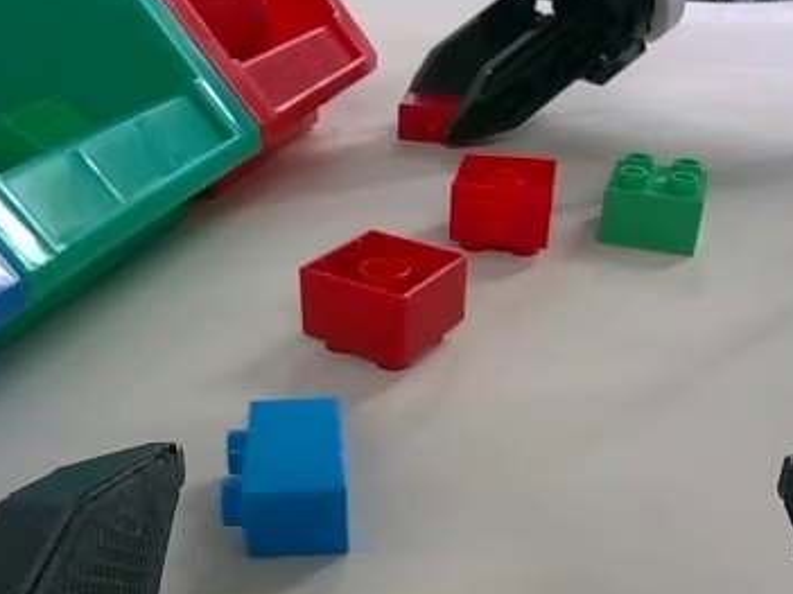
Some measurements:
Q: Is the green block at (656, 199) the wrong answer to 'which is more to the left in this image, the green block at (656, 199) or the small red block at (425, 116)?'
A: yes
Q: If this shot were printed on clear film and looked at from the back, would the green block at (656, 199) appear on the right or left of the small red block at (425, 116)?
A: left
